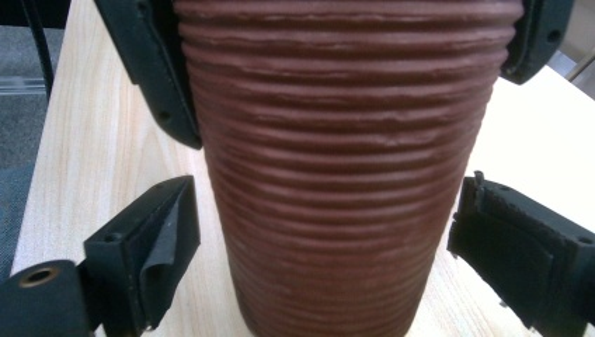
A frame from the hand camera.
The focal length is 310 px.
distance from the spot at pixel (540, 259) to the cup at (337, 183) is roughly 4.7 cm
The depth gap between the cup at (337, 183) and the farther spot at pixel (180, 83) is 2.2 cm.
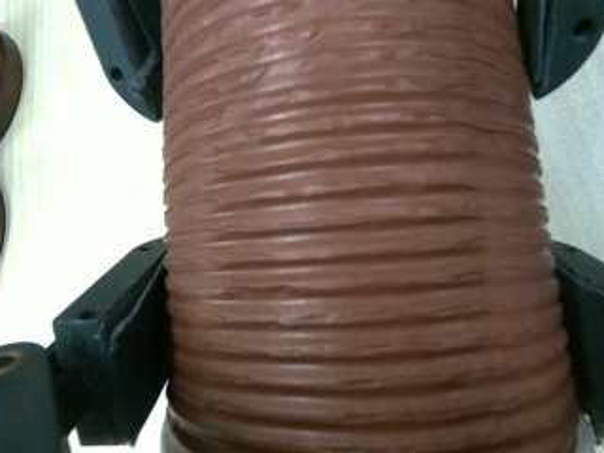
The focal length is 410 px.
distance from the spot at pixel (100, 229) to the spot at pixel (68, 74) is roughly 11.1 cm
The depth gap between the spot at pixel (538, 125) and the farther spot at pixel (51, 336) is 7.8 cm.
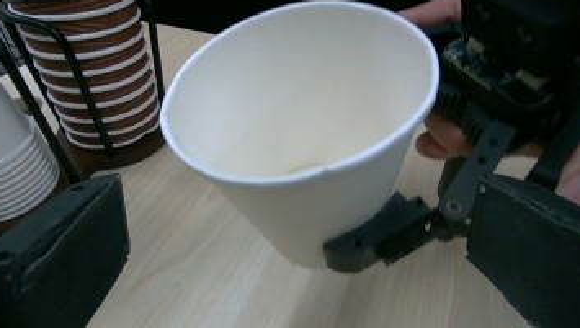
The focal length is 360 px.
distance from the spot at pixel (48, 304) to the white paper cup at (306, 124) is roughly 11.4 cm
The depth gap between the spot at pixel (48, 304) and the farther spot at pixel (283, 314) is 15.8 cm.
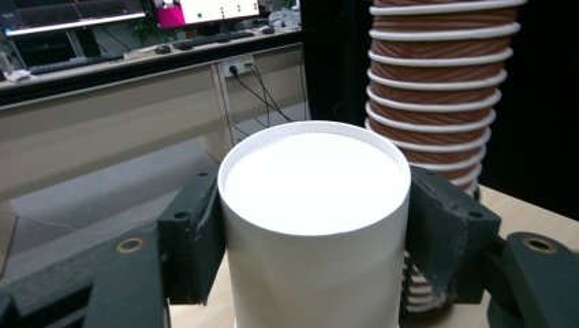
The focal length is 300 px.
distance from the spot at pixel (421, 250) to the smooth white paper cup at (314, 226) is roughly 3.8 cm
